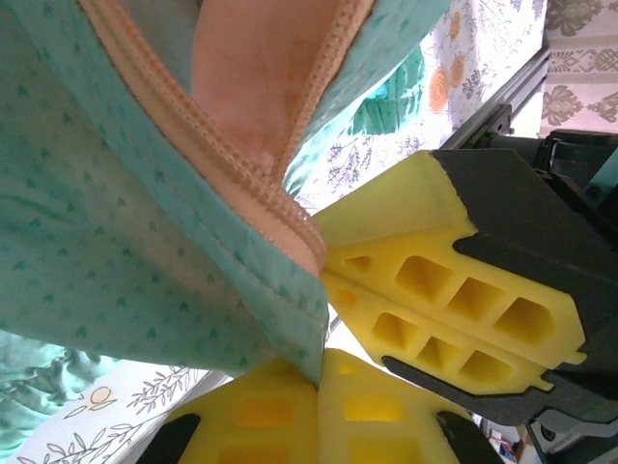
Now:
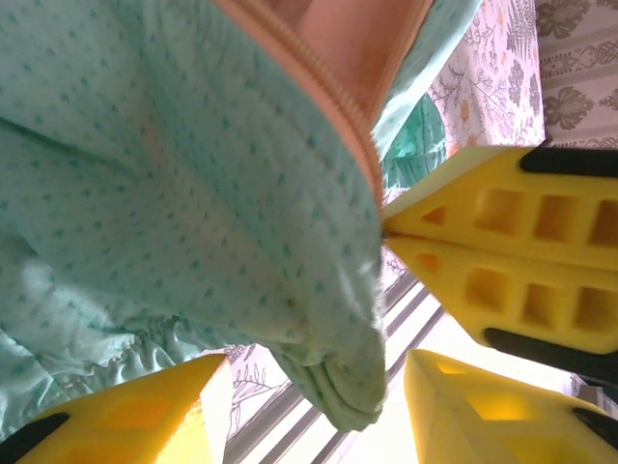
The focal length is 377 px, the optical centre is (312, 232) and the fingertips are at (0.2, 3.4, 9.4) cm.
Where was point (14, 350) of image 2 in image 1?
out of view
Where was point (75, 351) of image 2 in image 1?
[11, 363]
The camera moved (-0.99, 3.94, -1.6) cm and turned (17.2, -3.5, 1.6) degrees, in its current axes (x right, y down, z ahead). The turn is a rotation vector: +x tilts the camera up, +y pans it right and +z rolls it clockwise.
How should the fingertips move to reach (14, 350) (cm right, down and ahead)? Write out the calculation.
Same point in image 1: out of view, so can't triangulate
Estimated depth: about 11.4 cm
Right of the camera = (x - centre x) * depth / focal length = (14 - 312) * 11.4 / 377 = -9.0 cm
Down from the camera = (y - centre y) * depth / focal length = (350 - 232) * 11.4 / 377 = 3.6 cm
From the fingertips = (right, down, depth) - fingertips = (-9.0, 3.6, 11.4) - (0.2, 3.4, 9.4) = (-9.2, 0.2, 2.0) cm
Between the fingers? no
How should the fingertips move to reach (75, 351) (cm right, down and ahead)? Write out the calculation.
Same point in image 1: (11, 363)
Lens distortion: small
Without the rotation = (11, 363) rotated by (-17.2, 3.5, -1.6) degrees = (6, 508)
Disparity in y = 508 - 351 = 157 px
Pixels from centre = 508 - 232 = 276 px
Depth = (focal length * move down - pixels from centre * move ahead) / disparity = (377 * 3.94 - 276 * (-1.6)) / 157 = (1485.38 - (-441.6)) / 157 = 1926.98 / 157 = 12.3 cm
Right of the camera = (x - centre x) * depth / focal length = (75 - 312) * 12.3 / 377 = -7.7 cm
Down from the camera = (y - centre y) * depth / focal length = (351 - 232) * 12.3 / 377 = 3.9 cm
From the fingertips = (right, down, depth) - fingertips = (-7.7, 3.9, 12.3) - (0.2, 3.4, 9.4) = (-7.9, 0.5, 2.9) cm
Between the fingers? no
